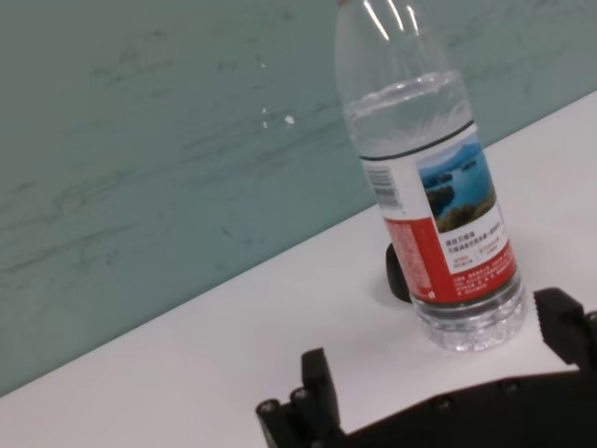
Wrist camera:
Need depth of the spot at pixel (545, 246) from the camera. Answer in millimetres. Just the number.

403

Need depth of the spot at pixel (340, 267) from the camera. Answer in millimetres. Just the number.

500

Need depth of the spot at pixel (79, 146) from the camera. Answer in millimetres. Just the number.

496

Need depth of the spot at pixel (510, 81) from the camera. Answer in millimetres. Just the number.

659

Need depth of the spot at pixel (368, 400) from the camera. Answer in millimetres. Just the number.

317

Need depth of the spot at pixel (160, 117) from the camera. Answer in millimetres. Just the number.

518

